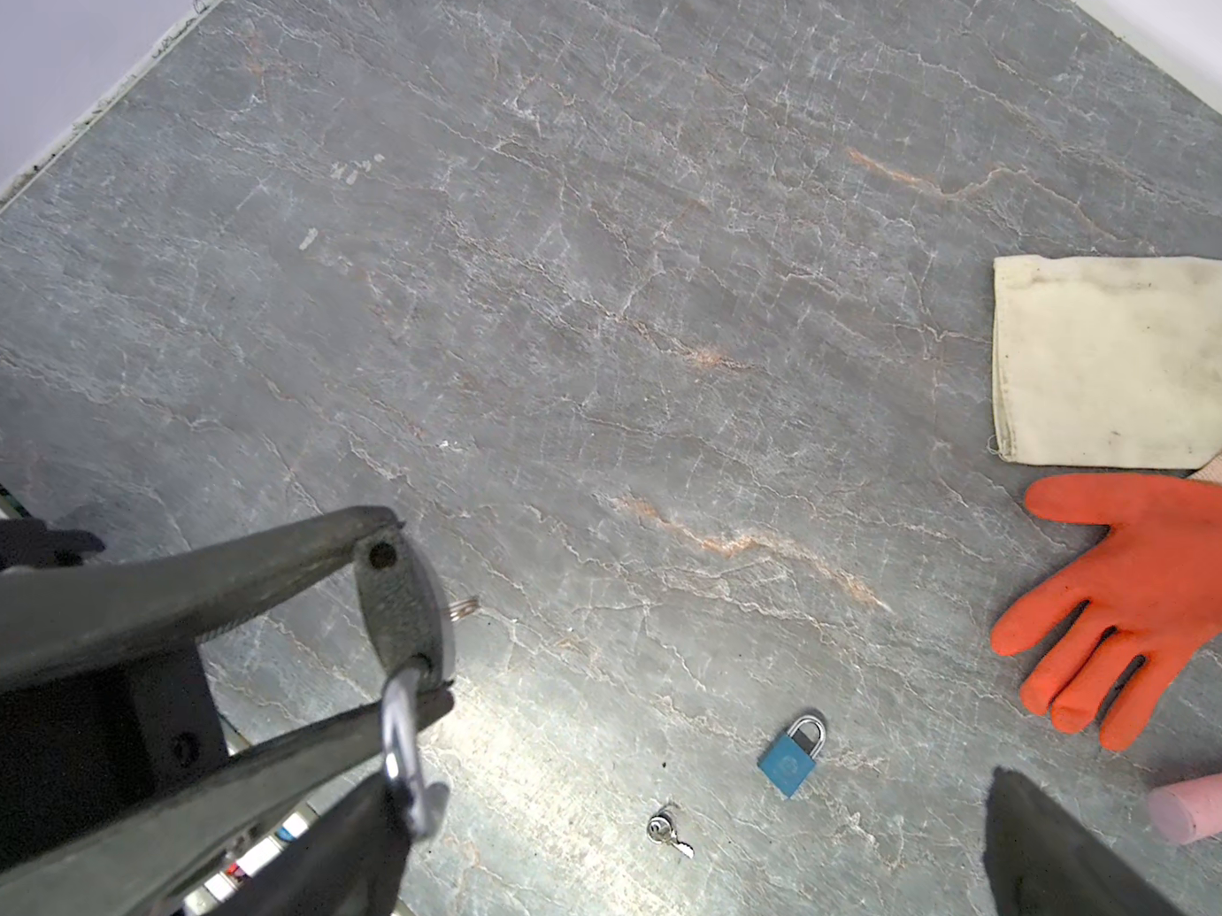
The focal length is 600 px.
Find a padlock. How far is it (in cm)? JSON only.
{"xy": [787, 764], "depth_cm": 34.0}
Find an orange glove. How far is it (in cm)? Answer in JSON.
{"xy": [1176, 572], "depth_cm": 34.9}
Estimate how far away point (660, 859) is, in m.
0.342
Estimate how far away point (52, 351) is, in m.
0.380
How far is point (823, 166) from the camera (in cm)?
40.7
